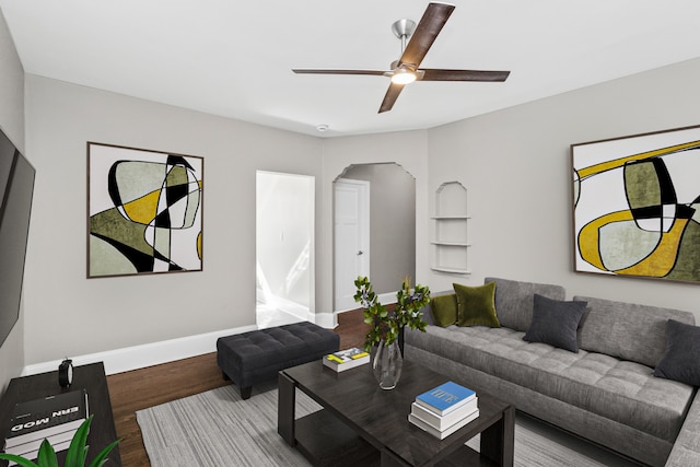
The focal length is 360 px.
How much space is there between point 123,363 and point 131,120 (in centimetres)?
236

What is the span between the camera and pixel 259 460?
2104mm

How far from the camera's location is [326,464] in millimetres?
1940

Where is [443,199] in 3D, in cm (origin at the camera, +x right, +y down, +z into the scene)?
(120, -44, 456)

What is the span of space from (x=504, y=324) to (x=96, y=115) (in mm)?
4246

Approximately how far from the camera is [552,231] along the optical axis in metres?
3.47

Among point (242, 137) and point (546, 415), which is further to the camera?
point (242, 137)

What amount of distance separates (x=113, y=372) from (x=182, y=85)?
276cm

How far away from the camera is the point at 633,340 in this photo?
2.53 metres

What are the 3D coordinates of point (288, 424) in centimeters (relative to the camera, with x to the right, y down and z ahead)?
(-39, 119, 222)

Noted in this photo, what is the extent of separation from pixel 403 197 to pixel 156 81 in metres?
4.48

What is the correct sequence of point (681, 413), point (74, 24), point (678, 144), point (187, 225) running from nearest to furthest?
1. point (681, 413)
2. point (74, 24)
3. point (678, 144)
4. point (187, 225)

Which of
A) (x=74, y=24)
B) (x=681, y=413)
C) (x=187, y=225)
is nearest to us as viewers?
(x=681, y=413)

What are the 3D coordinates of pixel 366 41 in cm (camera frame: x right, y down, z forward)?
(12, -131, 243)

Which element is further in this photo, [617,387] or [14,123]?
[14,123]

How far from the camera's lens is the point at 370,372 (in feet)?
7.53

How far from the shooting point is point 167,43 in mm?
2486

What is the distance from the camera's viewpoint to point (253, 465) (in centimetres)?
207

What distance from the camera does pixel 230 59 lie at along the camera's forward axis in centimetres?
273

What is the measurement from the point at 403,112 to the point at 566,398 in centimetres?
300

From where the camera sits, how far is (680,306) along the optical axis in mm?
2742

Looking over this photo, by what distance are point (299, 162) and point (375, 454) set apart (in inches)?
143
